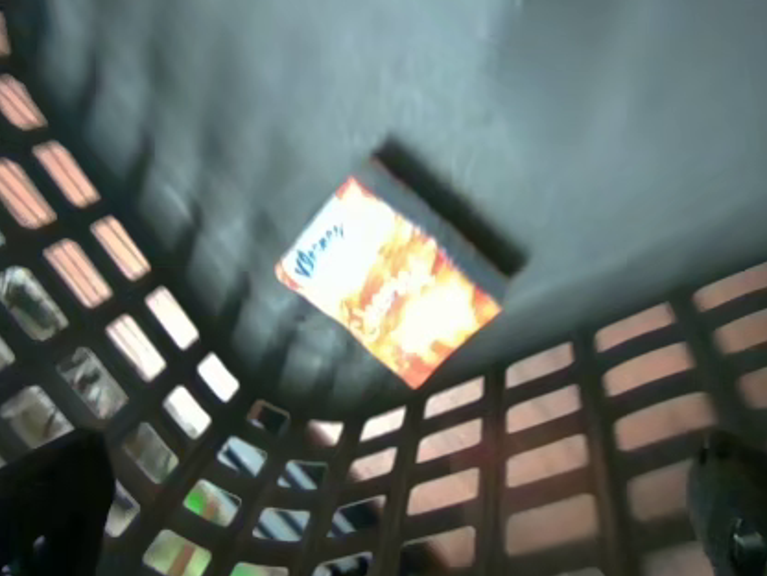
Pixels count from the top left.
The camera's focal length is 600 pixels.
Along the approach direction, how far must the gripper still advance to reach the orange printed packet?
a: 4.7 inches
b: 21.5 inches
c: 2.2 inches
d: 10.1 inches
=> a
Check whether the end effector's approach axis comes within 0.9 inches of the orange printed packet.
a: Yes
b: No
=> b
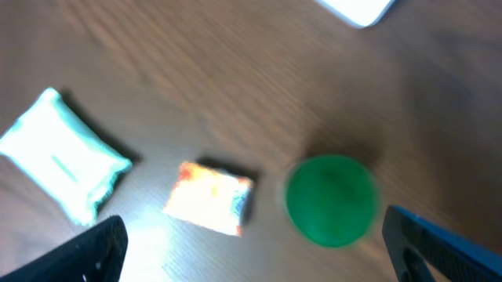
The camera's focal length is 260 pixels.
Along the approach direction, how far must the gripper still advance to reach the orange packet?
a: 0.7 inches
b: 1.3 inches
c: 2.5 inches
d: 4.8 inches
=> d
Check whether the end effector's approach axis comes within 2 inches of the orange packet.
a: Yes
b: No
=> b
